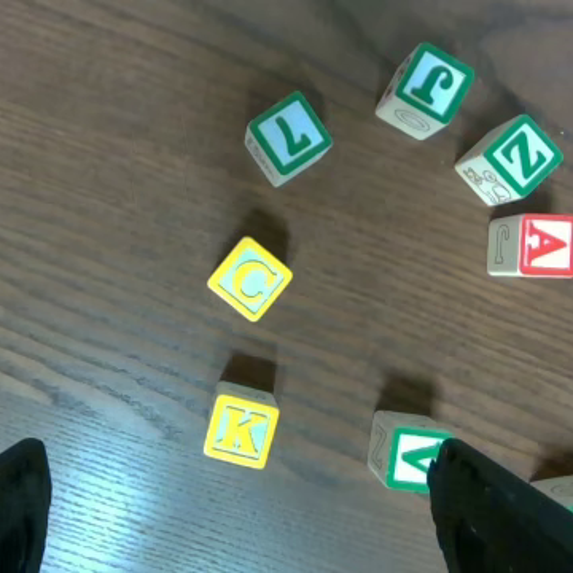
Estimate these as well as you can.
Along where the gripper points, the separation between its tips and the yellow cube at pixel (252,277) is 148mm.
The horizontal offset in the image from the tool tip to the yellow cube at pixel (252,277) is 8mm right.
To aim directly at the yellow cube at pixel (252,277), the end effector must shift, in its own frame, down.
